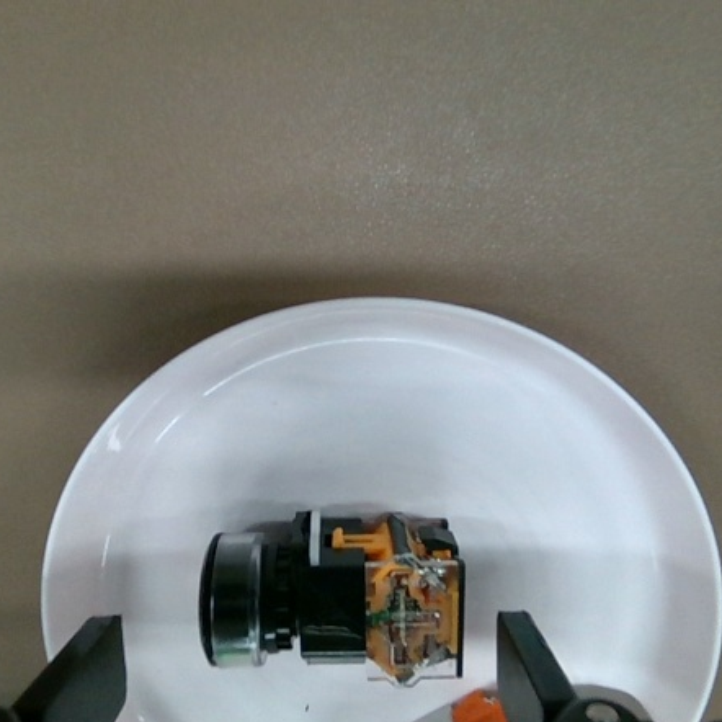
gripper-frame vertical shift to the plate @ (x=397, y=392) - up by 59 mm
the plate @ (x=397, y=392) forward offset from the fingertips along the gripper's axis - 13 mm
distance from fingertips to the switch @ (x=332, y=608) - 11 mm
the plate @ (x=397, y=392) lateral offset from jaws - right by 23 mm
